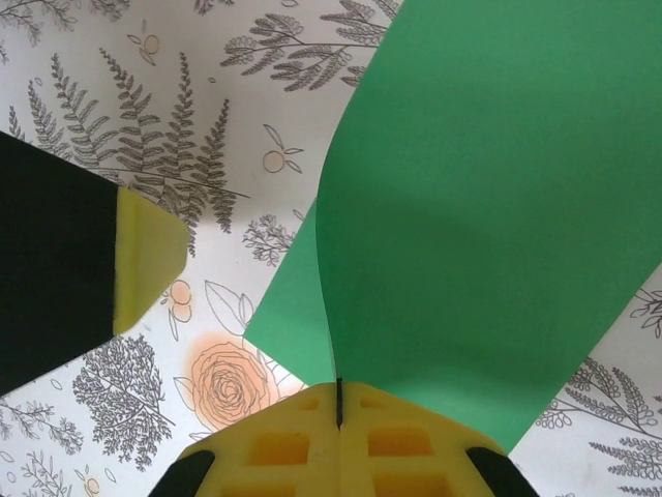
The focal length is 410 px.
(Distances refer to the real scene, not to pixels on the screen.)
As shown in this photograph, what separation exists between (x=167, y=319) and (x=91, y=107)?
0.10 metres

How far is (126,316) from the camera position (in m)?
0.10

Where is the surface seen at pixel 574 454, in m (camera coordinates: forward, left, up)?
(0.118, -0.071, -0.061)

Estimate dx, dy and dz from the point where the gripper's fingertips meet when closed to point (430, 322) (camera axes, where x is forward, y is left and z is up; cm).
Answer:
(3.4, -2.9, 1.2)

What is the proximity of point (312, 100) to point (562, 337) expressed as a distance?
0.11 m

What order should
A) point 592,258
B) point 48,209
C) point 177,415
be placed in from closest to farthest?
point 48,209 < point 592,258 < point 177,415

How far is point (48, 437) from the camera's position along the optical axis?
20.3 cm

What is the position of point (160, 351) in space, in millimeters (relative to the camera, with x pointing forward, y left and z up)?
(172, 74, -44)

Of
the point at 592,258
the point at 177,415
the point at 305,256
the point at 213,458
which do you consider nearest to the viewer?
the point at 213,458

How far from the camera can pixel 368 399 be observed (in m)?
0.08

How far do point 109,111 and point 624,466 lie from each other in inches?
8.78

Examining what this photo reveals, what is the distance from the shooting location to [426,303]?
127mm

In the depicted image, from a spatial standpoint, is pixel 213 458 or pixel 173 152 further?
pixel 173 152

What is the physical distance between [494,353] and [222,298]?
0.10 metres

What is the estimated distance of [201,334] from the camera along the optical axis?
16.3 centimetres

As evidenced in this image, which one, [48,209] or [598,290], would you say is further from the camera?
[598,290]

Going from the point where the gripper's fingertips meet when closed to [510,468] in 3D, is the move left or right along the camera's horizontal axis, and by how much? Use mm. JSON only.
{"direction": "right", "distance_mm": 24}

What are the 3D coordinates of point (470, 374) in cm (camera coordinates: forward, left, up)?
(12.5, -4.2, -3.9)

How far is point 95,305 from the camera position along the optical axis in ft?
0.30

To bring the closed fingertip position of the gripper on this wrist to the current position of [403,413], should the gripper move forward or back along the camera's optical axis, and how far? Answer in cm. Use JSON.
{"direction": "back", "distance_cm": 2.0}

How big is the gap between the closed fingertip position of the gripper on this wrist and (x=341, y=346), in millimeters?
46

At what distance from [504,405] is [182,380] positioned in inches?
4.91

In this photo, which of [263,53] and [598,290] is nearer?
[598,290]

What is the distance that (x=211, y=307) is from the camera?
0.525 ft

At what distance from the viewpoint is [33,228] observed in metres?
0.08

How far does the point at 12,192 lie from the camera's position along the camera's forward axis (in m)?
0.08

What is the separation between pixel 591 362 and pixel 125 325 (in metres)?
0.13
